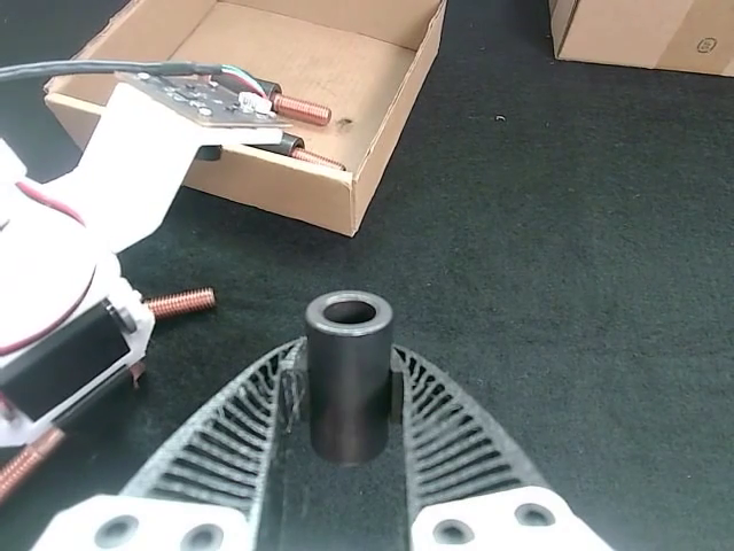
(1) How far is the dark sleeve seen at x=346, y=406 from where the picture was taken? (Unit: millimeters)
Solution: 118
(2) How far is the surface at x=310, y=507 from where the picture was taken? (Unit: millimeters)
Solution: 194
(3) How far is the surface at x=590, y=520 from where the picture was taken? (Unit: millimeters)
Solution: 194
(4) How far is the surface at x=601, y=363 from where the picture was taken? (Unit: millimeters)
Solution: 227
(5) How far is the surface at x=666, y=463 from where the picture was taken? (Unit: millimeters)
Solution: 206
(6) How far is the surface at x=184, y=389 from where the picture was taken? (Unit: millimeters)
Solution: 215
